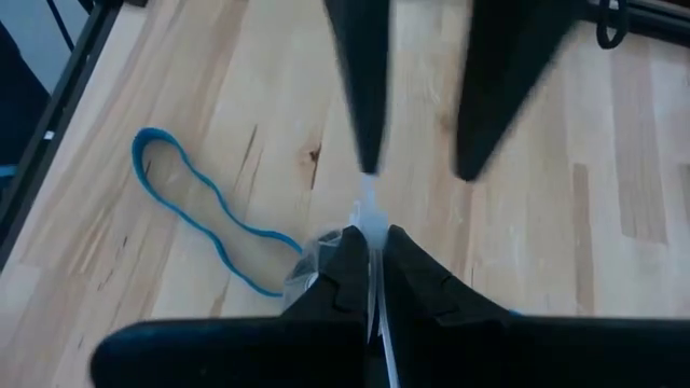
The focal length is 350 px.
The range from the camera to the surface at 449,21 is 33.2 cm.
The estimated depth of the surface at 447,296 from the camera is 6.6 cm.
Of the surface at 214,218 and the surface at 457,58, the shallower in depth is the surface at 214,218.
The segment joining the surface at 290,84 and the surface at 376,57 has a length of 22.3 cm.
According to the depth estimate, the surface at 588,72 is 33.9 cm from the camera.
